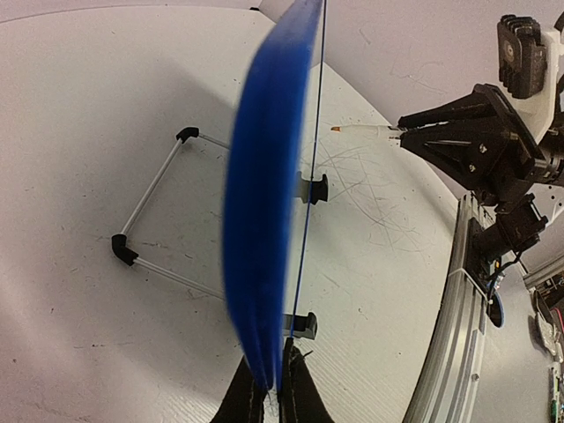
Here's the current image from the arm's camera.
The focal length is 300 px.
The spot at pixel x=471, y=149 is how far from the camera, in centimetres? 19.0 centimetres.
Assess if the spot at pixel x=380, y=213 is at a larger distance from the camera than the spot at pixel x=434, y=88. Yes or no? No.
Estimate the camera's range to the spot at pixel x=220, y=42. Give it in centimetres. 46.6 centimetres.
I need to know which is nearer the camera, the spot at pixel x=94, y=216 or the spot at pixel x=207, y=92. The spot at pixel x=94, y=216.
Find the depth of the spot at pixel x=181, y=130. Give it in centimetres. 29.6 centimetres.
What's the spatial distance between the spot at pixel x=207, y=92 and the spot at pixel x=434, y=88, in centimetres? 51.2 centimetres.
